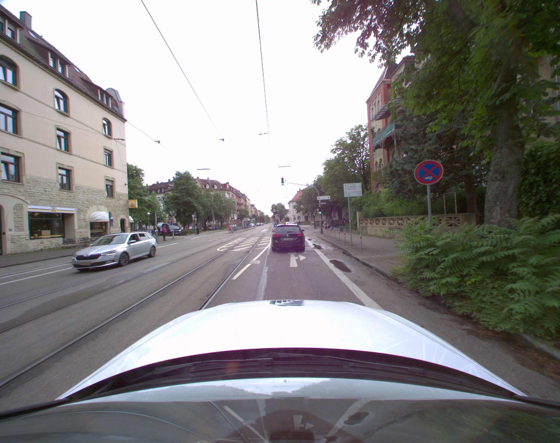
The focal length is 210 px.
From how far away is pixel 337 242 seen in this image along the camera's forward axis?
13.8 metres

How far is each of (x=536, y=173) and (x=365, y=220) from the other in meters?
12.1

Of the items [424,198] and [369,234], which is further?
[369,234]

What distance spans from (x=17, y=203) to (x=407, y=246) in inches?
961

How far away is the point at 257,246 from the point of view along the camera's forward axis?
43.8ft

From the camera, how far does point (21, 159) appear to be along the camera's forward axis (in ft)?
51.3

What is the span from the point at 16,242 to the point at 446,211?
27.2 metres

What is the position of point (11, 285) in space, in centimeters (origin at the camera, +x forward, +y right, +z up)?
(684, -890, -210)

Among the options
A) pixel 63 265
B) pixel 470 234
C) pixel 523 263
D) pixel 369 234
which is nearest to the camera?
pixel 523 263

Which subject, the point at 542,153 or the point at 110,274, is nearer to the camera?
the point at 542,153

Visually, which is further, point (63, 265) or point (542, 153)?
point (63, 265)

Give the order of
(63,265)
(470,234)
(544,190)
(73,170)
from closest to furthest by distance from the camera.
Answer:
(470,234)
(544,190)
(63,265)
(73,170)

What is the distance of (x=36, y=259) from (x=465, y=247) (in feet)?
67.5

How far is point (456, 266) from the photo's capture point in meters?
3.81

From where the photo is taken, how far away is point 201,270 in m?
7.04

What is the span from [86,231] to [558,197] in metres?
30.4

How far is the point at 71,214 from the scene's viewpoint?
19.4m

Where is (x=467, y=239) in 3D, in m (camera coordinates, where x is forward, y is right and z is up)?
(3.98, 3.48, -0.37)

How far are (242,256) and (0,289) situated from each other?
7.44m

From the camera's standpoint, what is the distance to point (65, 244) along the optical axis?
60.4 feet

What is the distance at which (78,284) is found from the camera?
6.09 metres

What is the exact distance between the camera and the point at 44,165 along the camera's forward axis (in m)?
17.2

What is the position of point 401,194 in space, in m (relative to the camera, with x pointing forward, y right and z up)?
(11.43, 6.39, 1.38)
